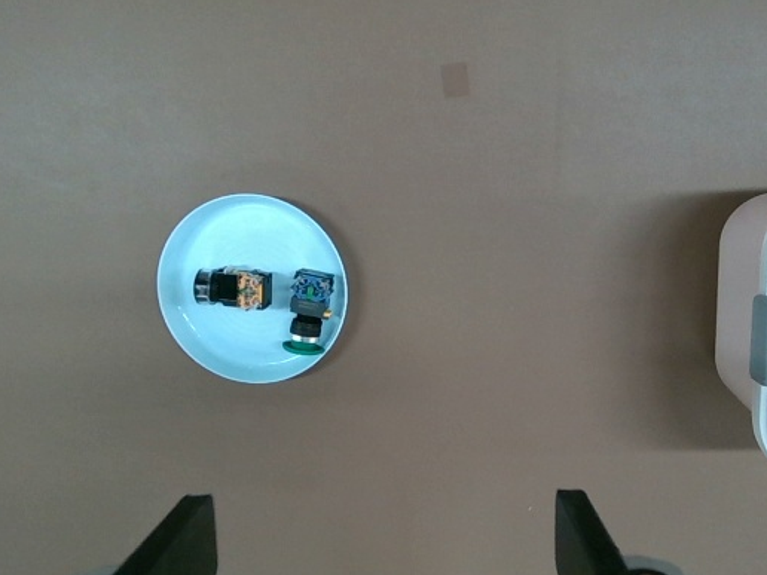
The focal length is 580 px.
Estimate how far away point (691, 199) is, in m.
0.53
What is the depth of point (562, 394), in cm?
56.9
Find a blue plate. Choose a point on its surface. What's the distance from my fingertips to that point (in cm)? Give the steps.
Where the fingertips would meet: pixel (389, 503), depth ≈ 16.4 cm
Blue plate: pixel (263, 234), depth ≈ 55.3 cm
Forward = object depth - fingertip depth = 55.3 - 16.4 = 38.9 cm
Right of the fingertips ≈ -14.5 cm
Down from the fingertips ≈ -11.2 cm
Distance = √(forward² + right² + down²) = √(38.9² + (-14.5)² + (-11.2)²) = 43.0 cm
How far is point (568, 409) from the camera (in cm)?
57.1
